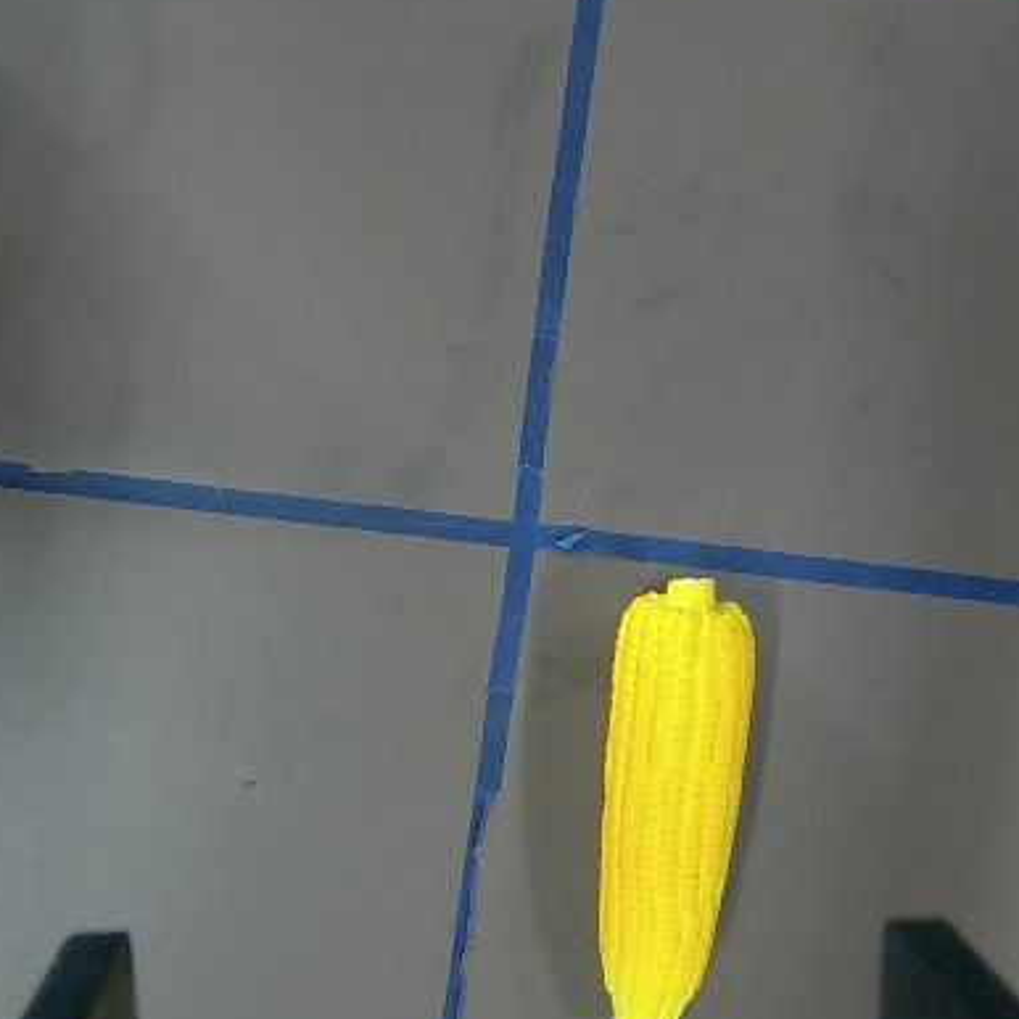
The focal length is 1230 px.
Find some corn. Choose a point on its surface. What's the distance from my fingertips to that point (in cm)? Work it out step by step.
Where the fingertips would meet: pixel (500, 955), depth ≈ 16.0 cm
Corn: pixel (682, 695), depth ≈ 43.2 cm
Ahead = object depth - fingertip depth = 43.2 - 16.0 = 27.2 cm
Right of the fingertips ≈ 8.5 cm
Down from the fingertips ≈ 0.6 cm
Distance = sqrt(ahead^2 + right^2 + down^2) = sqrt(27.2^2 + 8.5^2 + 0.6^2) = 28.5 cm
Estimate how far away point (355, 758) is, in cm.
47.5
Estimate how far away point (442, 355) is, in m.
0.46
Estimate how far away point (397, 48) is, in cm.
45.4
